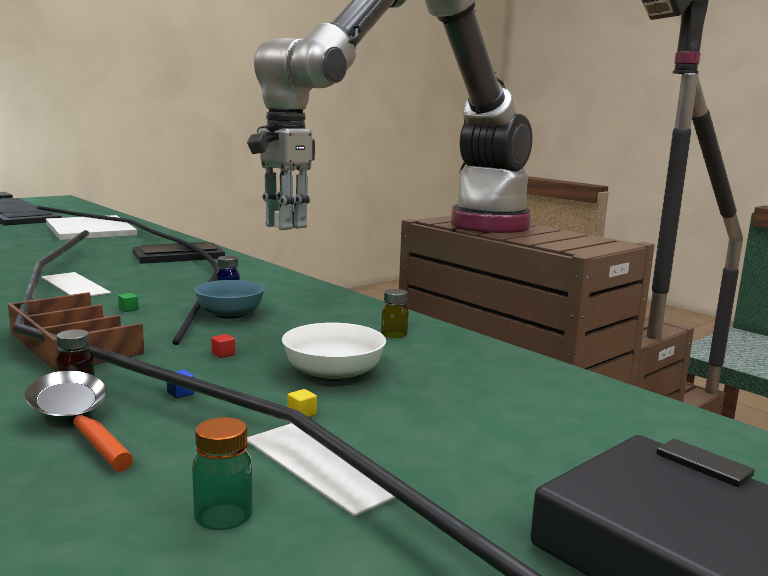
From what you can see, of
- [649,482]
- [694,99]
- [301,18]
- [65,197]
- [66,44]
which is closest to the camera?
[649,482]

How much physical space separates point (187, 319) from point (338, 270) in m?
3.111

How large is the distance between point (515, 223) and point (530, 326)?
9.66 inches

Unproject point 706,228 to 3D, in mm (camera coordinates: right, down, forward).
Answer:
(1834, -338, 4058)

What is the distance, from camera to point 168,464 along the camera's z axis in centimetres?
76.7

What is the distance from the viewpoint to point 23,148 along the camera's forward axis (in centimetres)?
302.6

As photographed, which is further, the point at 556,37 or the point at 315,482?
the point at 556,37

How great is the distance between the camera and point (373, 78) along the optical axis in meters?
4.197

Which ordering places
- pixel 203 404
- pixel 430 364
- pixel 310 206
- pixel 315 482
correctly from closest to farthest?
pixel 315 482 < pixel 203 404 < pixel 430 364 < pixel 310 206

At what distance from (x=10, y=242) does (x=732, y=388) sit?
2.218 m

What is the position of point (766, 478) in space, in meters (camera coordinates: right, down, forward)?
(0.421, 0.209, 0.784)

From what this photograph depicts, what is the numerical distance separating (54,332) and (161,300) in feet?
1.059

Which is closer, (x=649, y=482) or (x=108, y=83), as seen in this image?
(x=649, y=482)

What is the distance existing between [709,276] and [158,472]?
3.949 metres

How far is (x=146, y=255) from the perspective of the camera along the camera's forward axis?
166.8 centimetres

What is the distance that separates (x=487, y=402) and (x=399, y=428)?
14.9cm

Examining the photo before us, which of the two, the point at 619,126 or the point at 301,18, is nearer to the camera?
the point at 301,18

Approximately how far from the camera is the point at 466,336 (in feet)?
4.028

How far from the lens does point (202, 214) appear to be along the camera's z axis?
364.7 centimetres

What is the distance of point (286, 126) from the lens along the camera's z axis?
3.757 ft

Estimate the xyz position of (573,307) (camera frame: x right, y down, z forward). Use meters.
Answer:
(0.360, 0.037, 1.355)

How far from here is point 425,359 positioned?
1110 mm

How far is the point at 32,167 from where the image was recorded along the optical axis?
3065mm
